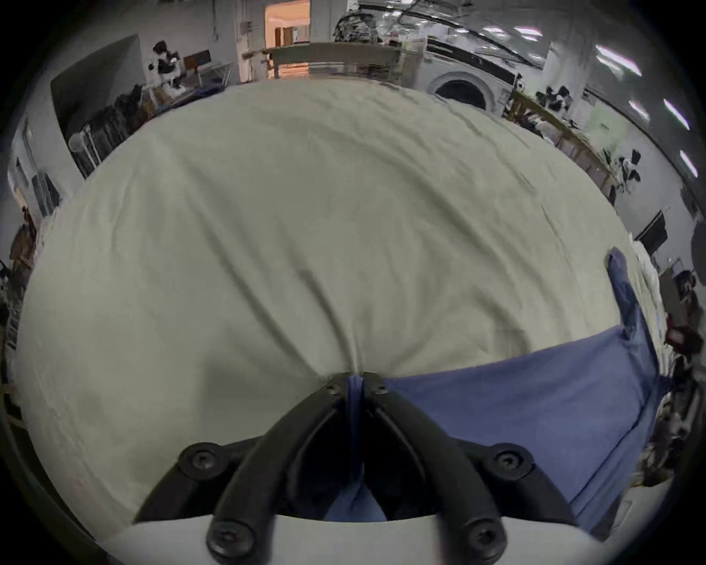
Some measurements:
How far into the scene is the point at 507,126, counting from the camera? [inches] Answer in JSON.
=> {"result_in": 16.2}
